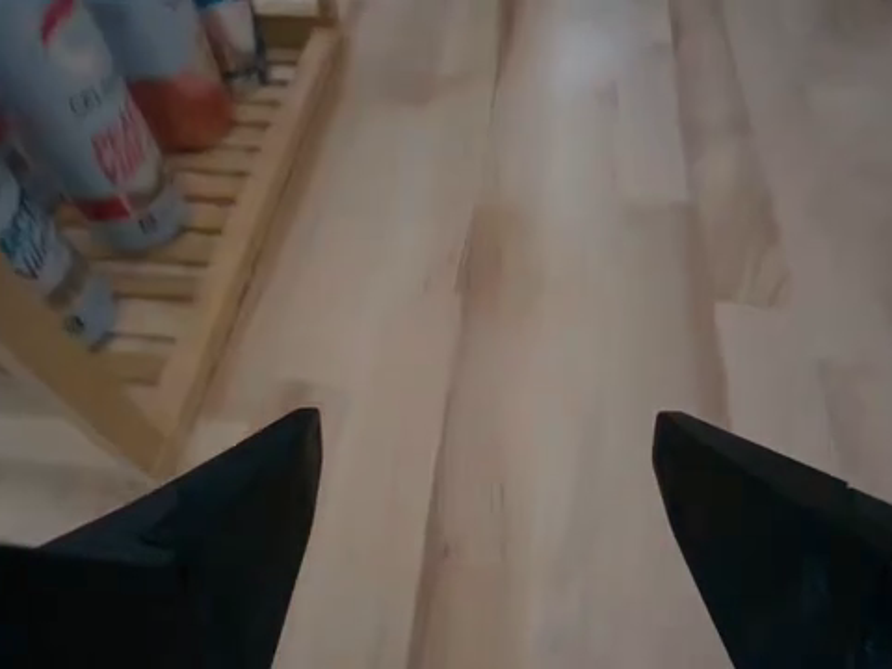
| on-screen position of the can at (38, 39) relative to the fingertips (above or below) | above |
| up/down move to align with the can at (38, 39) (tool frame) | up by 0.089 metres |
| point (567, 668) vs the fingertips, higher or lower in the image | lower |
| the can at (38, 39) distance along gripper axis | 0.183 metres |
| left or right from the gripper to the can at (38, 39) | left |
